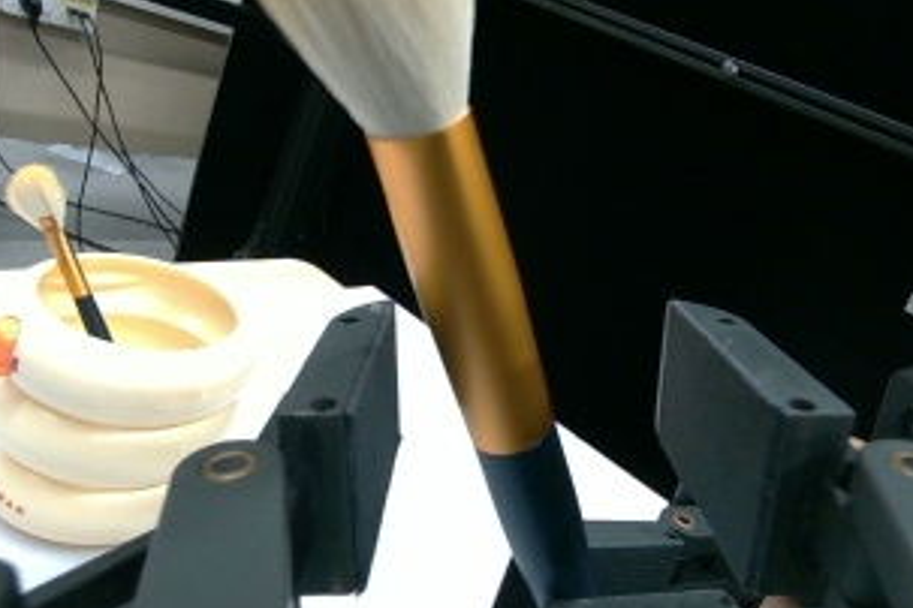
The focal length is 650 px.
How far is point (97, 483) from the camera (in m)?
0.252
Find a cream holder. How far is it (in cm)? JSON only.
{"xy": [103, 407], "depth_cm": 23.7}
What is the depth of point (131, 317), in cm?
30.8
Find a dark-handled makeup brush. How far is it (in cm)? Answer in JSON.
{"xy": [369, 4], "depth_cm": 5.7}
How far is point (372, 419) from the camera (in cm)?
8.0
